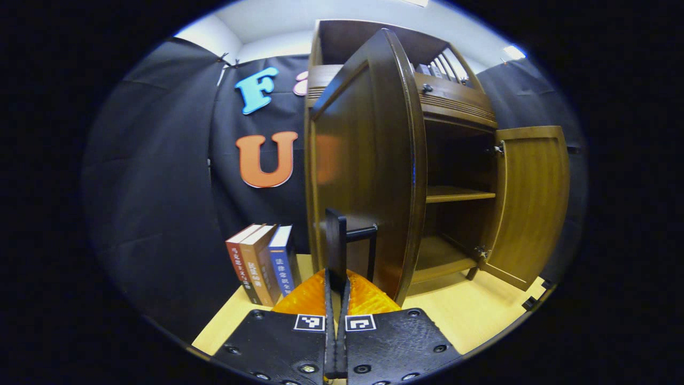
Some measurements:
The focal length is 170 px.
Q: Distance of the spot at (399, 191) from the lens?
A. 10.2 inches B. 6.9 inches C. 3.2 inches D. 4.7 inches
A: D.
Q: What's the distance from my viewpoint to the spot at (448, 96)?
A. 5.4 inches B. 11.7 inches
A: B.
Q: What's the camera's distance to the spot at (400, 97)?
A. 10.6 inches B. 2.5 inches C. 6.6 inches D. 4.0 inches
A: D.
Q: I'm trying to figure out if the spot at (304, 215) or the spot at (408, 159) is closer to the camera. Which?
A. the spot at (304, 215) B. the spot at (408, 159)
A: B.
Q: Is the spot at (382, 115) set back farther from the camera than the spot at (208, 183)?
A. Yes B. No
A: B.
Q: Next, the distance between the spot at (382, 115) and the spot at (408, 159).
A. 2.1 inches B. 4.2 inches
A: A.
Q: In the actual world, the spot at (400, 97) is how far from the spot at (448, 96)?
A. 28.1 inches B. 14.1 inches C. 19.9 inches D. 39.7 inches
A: B.
